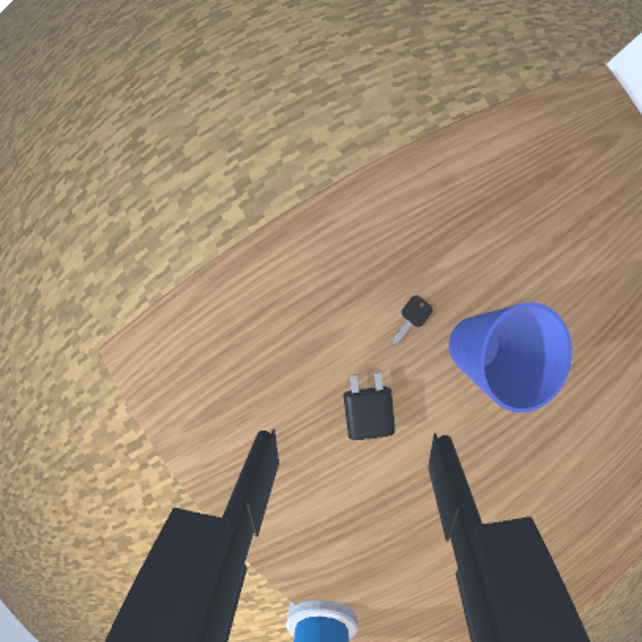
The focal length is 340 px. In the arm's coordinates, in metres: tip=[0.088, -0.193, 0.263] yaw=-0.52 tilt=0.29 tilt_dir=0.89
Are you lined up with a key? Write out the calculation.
Key: pixel (414, 316)
Where the gripper would land: (346, 365)
Error right in the image ≈ 0.060 m
Error up in the image ≈ 0.047 m
Image right, in the arm's axes = (cos(yaw), sin(yaw)) = (cos(-0.52), sin(-0.52)) = (0.868, -0.497)
Image up, in the arm's axes = (-sin(yaw), cos(yaw)) = (0.497, 0.868)
Move = error right · image right + error up · image up = 0.060 · (0.868, -0.497) + 0.047 · (0.497, 0.868) = (0.075, 0.011) m
Goal = tip + move = (0.088, -0.193) + (0.075, 0.011) = (0.163, -0.182) m
Length of the move = √(0.075² + 0.011²) = 0.076 m
Lined up (within 0.02 m)? 0.076 ≥ 0.02, so no
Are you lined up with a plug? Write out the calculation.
Plug: pixel (369, 410)
Where the gripper would land: (346, 365)
Error right in the image ≈ 0.021 m
Error up in the image ≈ -0.037 m
Image right, in the arm's axes = (cos(yaw), sin(yaw)) = (cos(-0.52), sin(-0.52)) = (0.868, -0.497)
Image up, in the arm's axes = (-sin(yaw), cos(yaw)) = (0.497, 0.868)
Move = error right · image right + error up · image up = 0.021 · (0.868, -0.497) + (-0.037) · (0.497, 0.868) = (0.000, -0.043) m
Goal = tip + move = (0.088, -0.193) + (0.000, -0.043) = (0.088, -0.236) m
Length of the move = √(0.000² + (-0.043)²) = 0.043 m
Lined up (within 0.02 m)? 0.043 ≥ 0.02, so no
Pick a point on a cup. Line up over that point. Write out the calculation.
Cup: pixel (515, 354)
Where the gripper would land: (346, 365)
Error right in the image ≈ 0.151 m
Error up in the image ≈ 0.015 m
Image right, in the arm's axes = (cos(yaw), sin(yaw)) = (cos(-0.52), sin(-0.52)) = (0.868, -0.497)
Image up, in the arm's axes = (-sin(yaw), cos(yaw)) = (0.497, 0.868)
Move = error right · image right + error up · image up = 0.151 · (0.868, -0.497) + 0.015 · (0.497, 0.868) = (0.139, -0.062) m
Goal = tip + move = (0.088, -0.193) + (0.139, -0.062) = (0.227, -0.255) m
Length of the move = √(0.139² + (-0.062)²) = 0.152 m
Lined up to begin with (within 0.02 m)? 0.152 ≥ 0.02, so no
